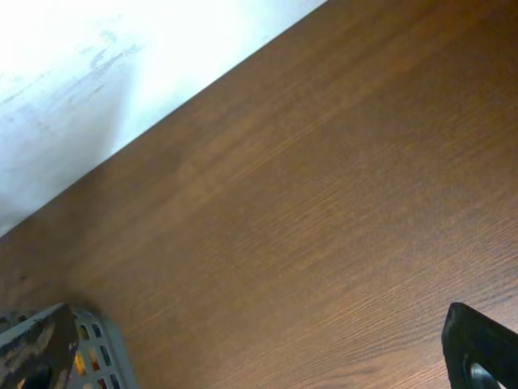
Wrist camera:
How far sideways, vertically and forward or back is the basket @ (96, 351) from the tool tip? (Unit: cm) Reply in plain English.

To get to the basket @ (96, 351): 21.0 cm to the left, 28.6 cm down and 23.7 cm forward.

